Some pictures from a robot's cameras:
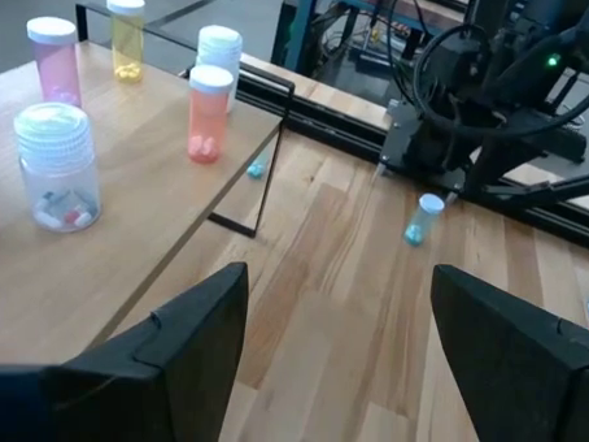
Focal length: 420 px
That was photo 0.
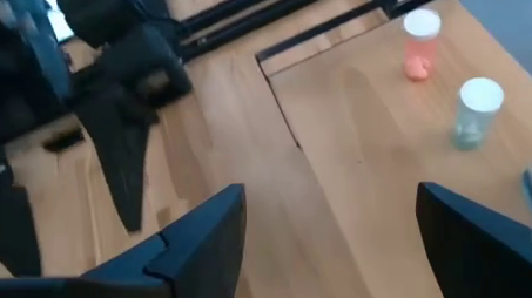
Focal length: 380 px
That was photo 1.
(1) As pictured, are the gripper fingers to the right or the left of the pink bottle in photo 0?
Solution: Right.
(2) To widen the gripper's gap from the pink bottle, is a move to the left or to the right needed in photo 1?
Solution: Left.
